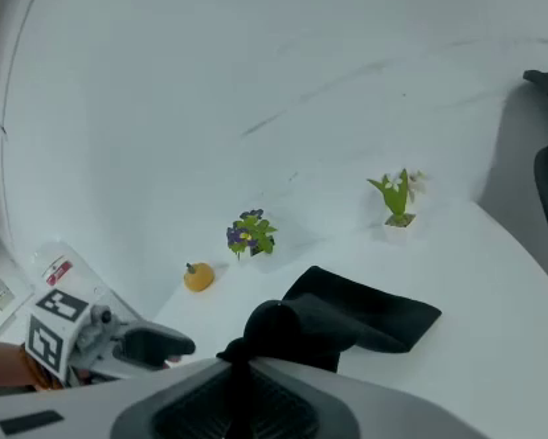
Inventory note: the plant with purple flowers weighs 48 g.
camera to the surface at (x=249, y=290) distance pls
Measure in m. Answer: 0.458 meters
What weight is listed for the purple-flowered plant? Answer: It's listed at 48 g.
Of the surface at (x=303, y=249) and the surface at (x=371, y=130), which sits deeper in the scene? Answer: The surface at (x=303, y=249)
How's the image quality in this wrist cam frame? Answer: It's bright but a bit soft, with the white wall and table looking washed out.
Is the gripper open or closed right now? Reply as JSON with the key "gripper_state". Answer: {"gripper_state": "open"}
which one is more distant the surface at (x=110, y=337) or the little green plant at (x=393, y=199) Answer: The little green plant at (x=393, y=199)
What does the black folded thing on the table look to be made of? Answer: It looks like fabric.
